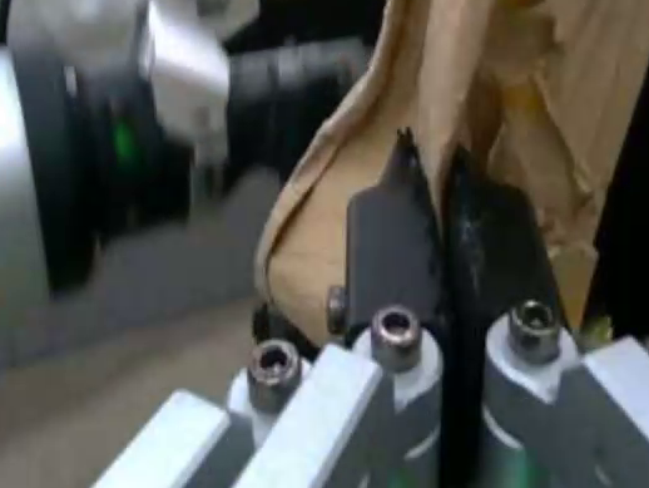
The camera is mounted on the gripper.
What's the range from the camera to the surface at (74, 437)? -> roughly 74.6 centimetres
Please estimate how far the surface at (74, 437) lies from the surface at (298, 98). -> roughly 61.4 centimetres
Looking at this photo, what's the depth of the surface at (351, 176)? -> roughly 17.0 centimetres
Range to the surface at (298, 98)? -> roughly 24.0 centimetres
